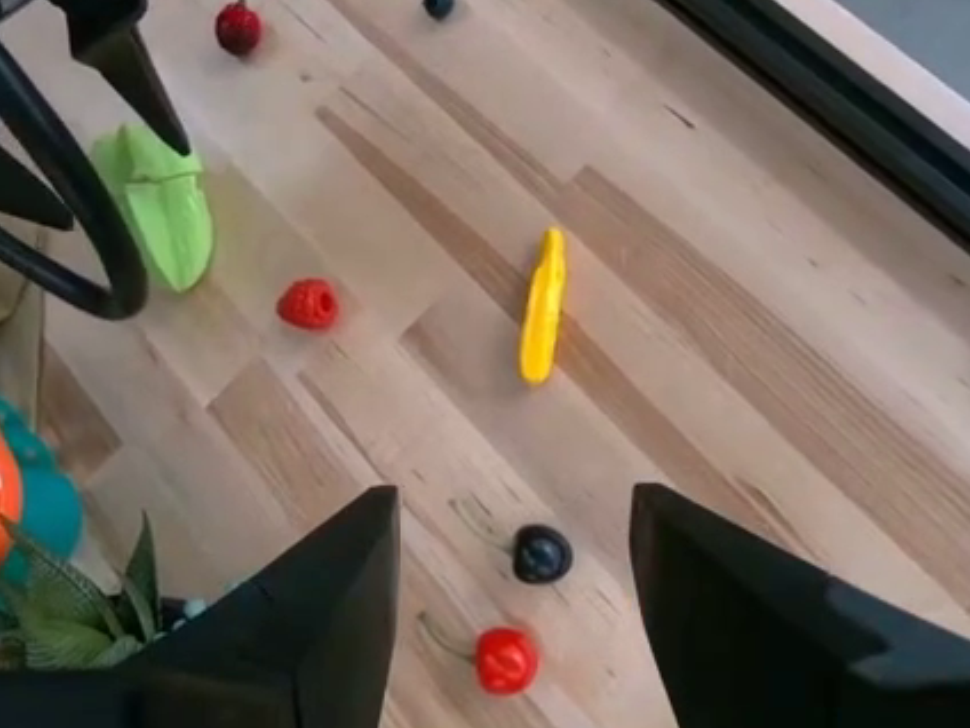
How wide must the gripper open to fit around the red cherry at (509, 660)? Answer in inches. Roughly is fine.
It measures about 1 inch.
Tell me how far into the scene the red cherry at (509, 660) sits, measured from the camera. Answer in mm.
Close to 293 millimeters.
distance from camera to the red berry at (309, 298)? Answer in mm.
Looks like 326 millimeters.
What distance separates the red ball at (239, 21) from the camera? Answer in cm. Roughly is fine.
Somewhere near 35 centimeters.
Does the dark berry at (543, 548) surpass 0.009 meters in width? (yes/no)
Yes.
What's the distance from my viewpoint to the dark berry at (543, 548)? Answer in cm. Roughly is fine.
It's about 29 centimeters away.
